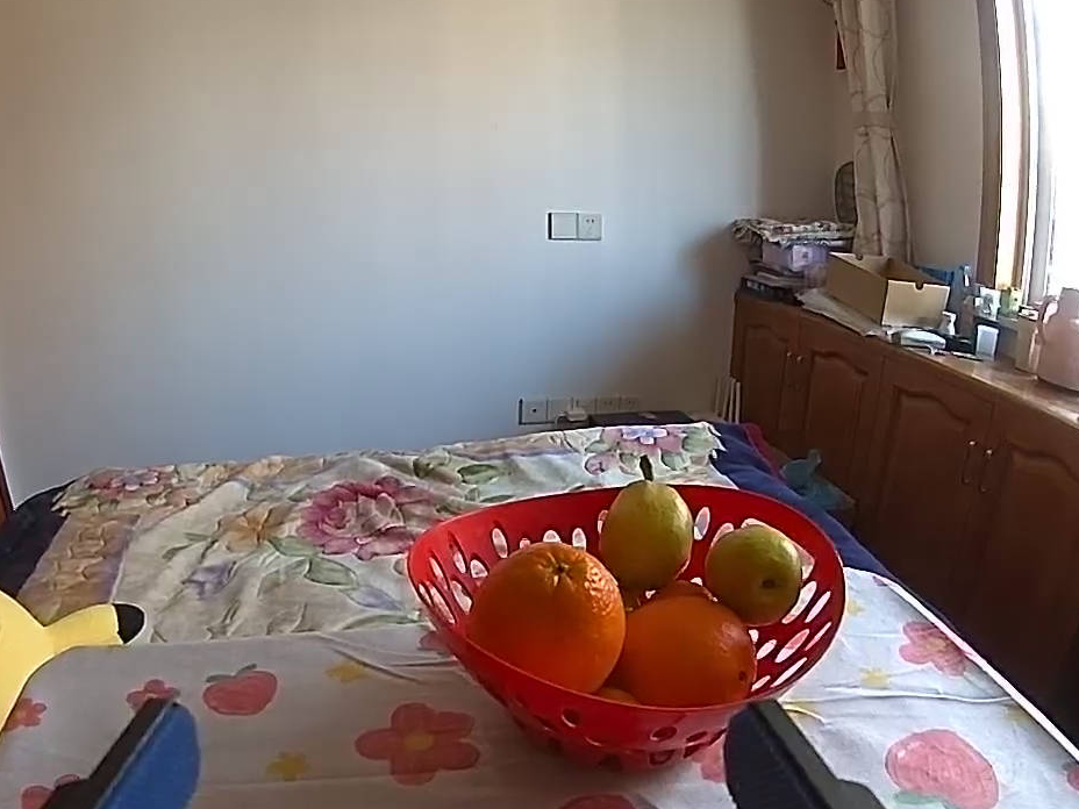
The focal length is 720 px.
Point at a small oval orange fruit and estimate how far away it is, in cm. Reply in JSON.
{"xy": [544, 609], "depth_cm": 31.7}
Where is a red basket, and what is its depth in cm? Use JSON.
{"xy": [597, 729], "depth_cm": 30.7}
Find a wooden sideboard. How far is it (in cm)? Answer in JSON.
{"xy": [978, 482], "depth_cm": 130.4}
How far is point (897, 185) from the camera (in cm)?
172.4
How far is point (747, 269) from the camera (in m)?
2.214
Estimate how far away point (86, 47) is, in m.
1.558
